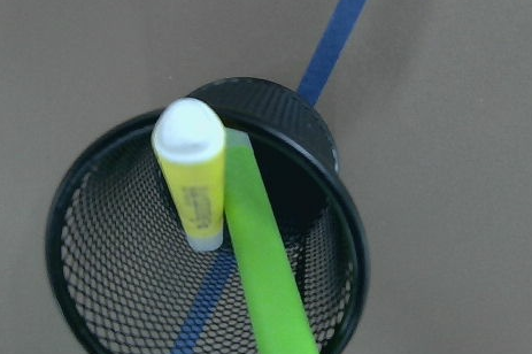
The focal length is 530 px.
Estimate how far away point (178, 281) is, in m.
0.212
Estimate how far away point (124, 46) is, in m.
0.230
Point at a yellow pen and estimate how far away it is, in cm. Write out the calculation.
Position in the image: (192, 179)
Edge pixels: (163, 174), (224, 174)
Apparent size = 224 − 163 = 61 px
True size ≈ 1.5 cm
Distance = focal length × true size ÷ apparent size = 530 × 1.5 ÷ 61 = 13.0 cm
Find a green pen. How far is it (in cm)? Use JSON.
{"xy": [271, 293], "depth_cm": 13.8}
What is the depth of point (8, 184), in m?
0.252
